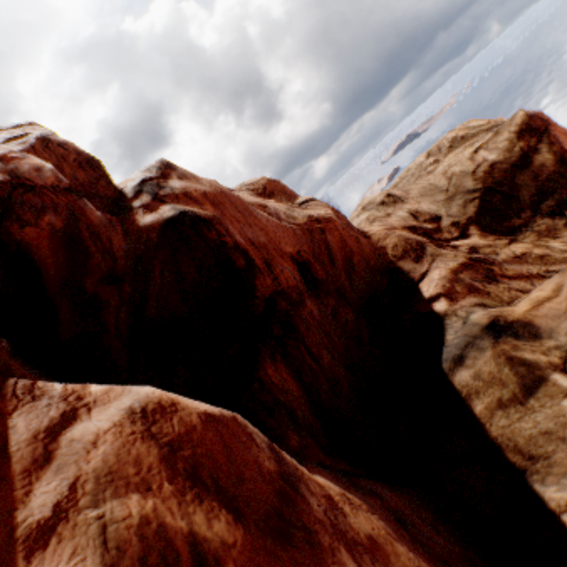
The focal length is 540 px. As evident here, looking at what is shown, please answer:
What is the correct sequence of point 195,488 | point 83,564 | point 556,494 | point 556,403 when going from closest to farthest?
point 83,564
point 195,488
point 556,494
point 556,403

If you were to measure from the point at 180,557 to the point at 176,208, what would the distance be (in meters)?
6.73

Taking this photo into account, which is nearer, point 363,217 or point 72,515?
point 72,515

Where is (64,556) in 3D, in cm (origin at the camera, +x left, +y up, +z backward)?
(134, -166, -328)

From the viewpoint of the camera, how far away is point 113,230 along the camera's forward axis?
28.0ft

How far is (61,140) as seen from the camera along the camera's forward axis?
34.4 ft

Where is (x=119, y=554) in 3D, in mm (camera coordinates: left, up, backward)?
(1001, -1656, -3290)

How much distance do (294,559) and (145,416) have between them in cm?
164

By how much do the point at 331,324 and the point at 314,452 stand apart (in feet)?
14.1

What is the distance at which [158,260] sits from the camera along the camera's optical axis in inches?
340

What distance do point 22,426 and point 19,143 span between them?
7.19 m

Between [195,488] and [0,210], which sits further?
[0,210]

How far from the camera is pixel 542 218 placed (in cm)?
1458

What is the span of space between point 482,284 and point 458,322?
6.08ft

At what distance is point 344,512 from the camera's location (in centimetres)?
505

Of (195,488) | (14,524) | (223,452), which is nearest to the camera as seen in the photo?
(14,524)

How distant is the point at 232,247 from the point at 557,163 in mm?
10636

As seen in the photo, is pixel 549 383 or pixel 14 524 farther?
pixel 549 383

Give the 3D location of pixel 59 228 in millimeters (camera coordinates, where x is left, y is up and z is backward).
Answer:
(3229, 790, -7713)

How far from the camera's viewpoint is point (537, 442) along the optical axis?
7.42 metres

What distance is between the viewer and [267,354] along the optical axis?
349 inches

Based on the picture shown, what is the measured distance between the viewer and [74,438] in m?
4.17

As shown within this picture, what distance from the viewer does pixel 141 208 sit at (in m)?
9.56
